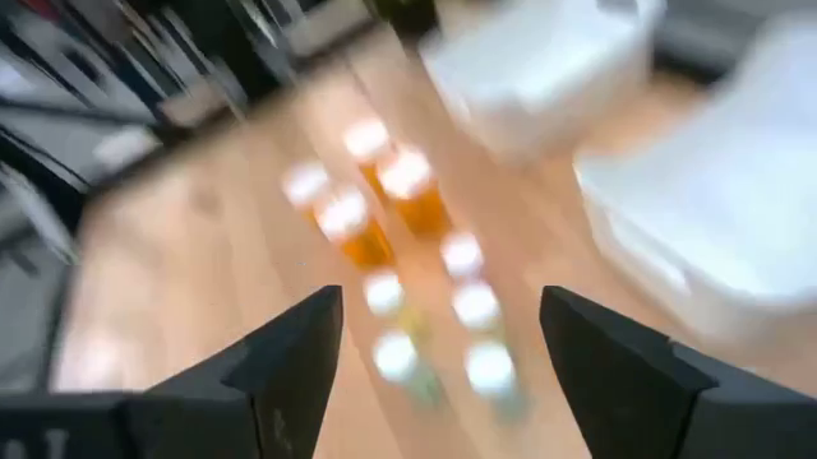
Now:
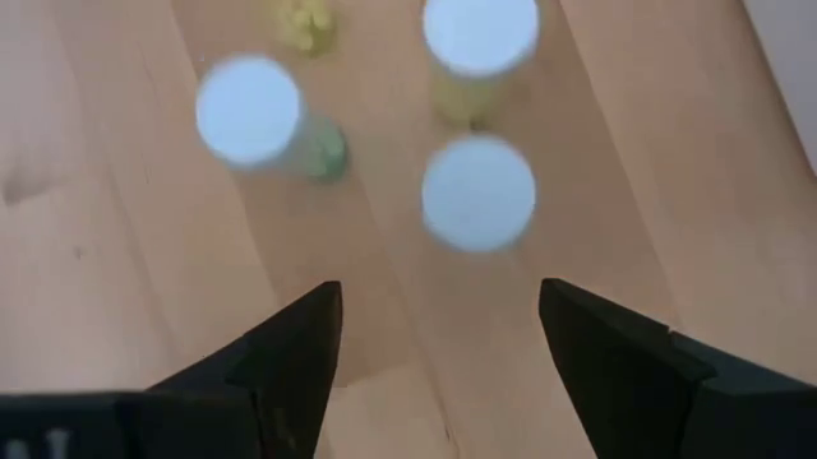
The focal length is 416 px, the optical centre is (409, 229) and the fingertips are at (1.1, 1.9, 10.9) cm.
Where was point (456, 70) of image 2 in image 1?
[468, 323]
